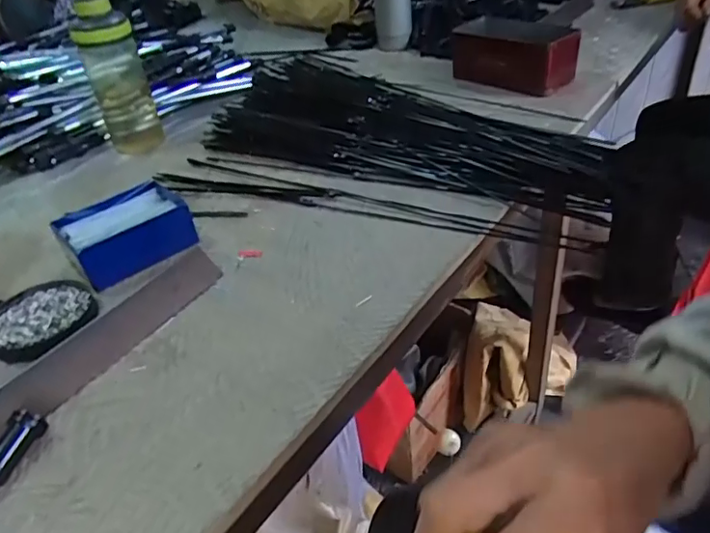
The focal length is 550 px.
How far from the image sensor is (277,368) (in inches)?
16.39

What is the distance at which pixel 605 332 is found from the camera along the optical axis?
55.19 inches

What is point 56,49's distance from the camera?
37.78 inches

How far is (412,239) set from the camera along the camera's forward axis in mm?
533

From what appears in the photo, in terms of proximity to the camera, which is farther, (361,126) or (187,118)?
(187,118)

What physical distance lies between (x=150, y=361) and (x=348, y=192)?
28.6 cm

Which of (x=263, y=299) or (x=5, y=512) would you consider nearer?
(x=5, y=512)

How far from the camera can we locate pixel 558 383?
117.3 centimetres

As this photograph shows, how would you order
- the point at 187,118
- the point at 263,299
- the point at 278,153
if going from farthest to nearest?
the point at 187,118 → the point at 278,153 → the point at 263,299

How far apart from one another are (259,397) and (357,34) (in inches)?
40.96

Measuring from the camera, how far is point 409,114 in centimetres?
68.6

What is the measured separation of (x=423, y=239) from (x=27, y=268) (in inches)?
16.30

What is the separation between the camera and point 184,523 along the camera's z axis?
12.84 inches

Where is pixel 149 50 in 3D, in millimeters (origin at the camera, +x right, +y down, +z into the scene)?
(-354, -372, 962)

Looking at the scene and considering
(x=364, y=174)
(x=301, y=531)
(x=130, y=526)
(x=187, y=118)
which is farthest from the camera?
(x=301, y=531)

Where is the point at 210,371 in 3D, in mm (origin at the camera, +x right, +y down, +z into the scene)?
(-109, 80, 425)

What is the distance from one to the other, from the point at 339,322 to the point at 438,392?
741mm

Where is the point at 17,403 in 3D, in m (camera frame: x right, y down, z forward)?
(-0.242, 0.098, 0.407)

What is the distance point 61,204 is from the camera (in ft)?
2.311

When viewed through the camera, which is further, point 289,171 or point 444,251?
point 289,171

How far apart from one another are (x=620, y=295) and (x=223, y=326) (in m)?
1.006

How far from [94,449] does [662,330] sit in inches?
14.94

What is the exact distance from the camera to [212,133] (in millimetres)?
800
